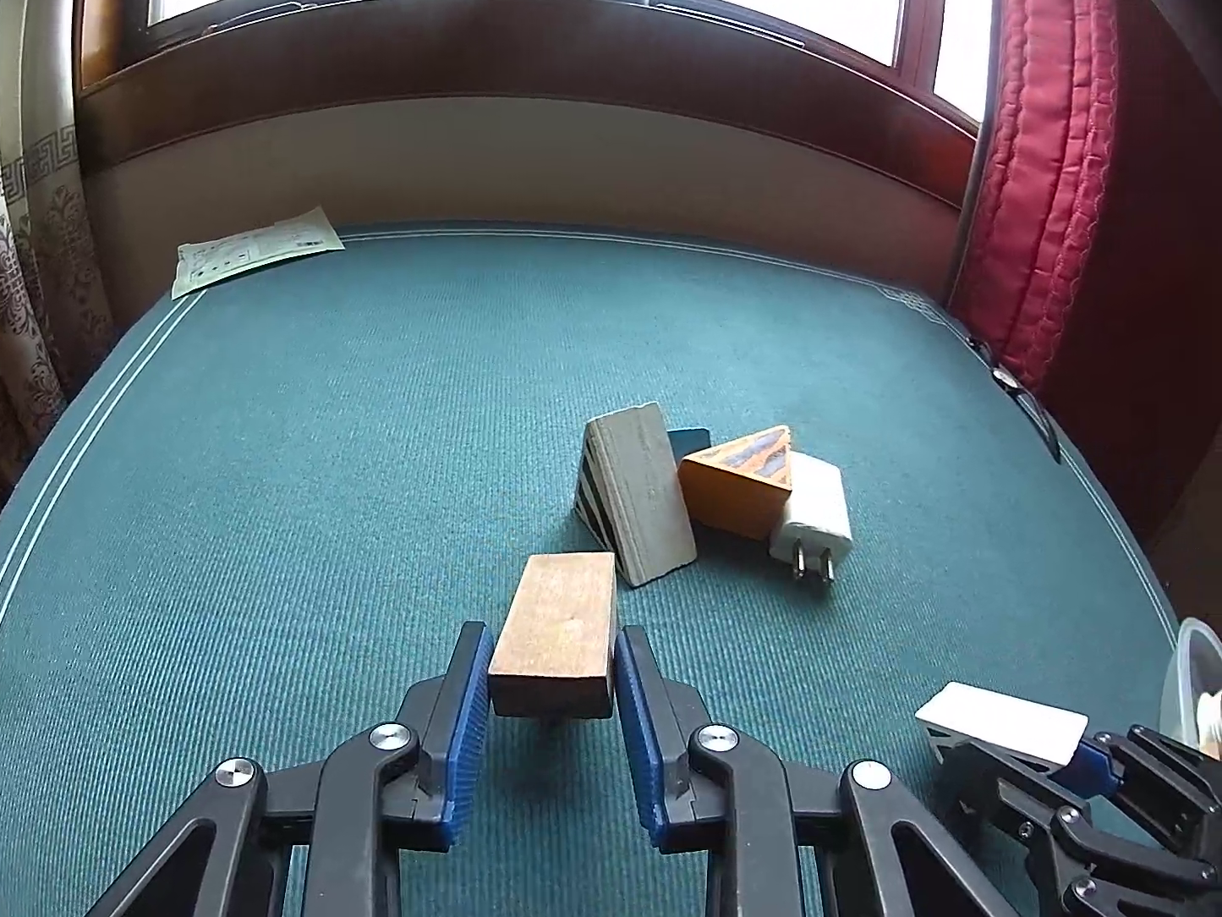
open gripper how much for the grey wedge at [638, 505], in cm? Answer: About 3.6cm
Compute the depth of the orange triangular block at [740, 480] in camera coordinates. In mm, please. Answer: About 174mm
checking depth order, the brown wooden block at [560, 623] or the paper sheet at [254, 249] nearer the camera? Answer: The brown wooden block
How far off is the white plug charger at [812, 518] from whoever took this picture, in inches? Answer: About 6.8in
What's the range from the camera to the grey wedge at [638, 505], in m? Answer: About 0.172m
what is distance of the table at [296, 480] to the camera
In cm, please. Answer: About 19.2cm
